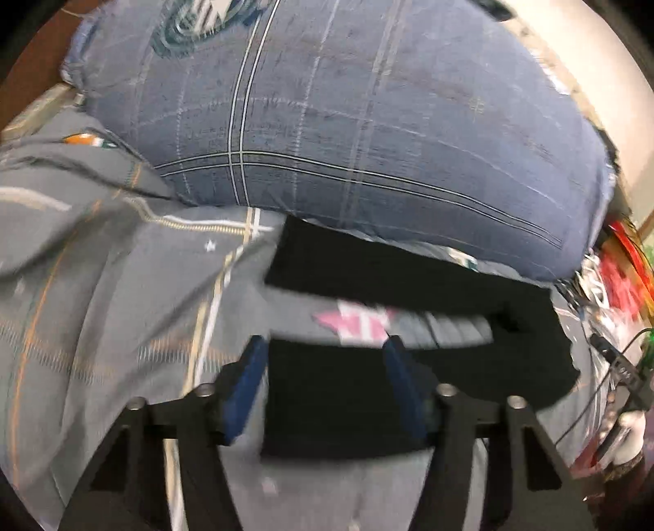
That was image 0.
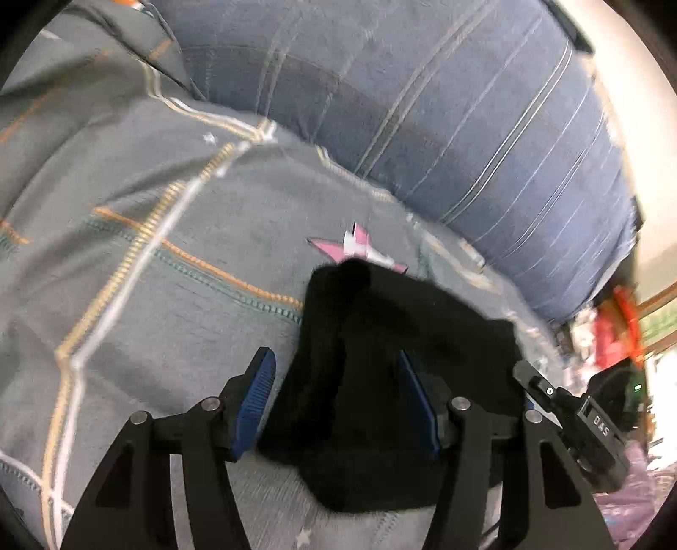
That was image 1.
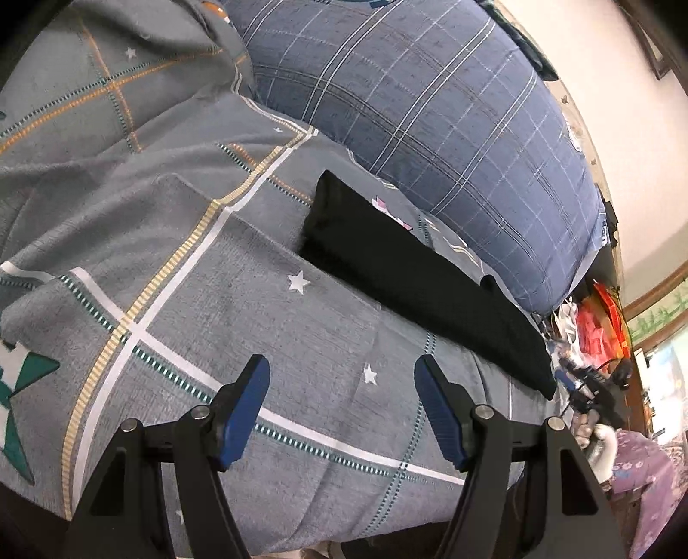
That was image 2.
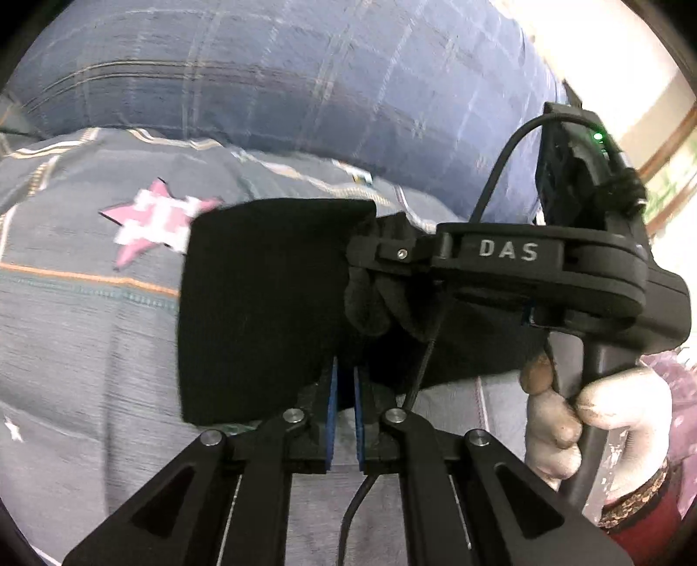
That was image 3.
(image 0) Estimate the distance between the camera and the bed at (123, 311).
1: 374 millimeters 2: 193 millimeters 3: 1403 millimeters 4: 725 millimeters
2
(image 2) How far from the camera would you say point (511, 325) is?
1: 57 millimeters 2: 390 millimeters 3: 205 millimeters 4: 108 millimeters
2
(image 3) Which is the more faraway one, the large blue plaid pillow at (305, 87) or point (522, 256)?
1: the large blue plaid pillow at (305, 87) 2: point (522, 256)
1
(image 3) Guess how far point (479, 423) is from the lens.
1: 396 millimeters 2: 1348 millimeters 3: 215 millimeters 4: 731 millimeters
3
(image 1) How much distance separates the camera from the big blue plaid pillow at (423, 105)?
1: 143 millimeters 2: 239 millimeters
2
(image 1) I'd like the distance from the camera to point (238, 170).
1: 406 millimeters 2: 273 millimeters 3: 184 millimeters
3
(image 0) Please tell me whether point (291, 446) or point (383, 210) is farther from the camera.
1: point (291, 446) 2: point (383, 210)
2
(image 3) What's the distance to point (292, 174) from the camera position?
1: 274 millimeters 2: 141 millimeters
1
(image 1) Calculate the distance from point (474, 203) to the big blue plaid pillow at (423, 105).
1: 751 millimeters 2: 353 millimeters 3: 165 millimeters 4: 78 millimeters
3
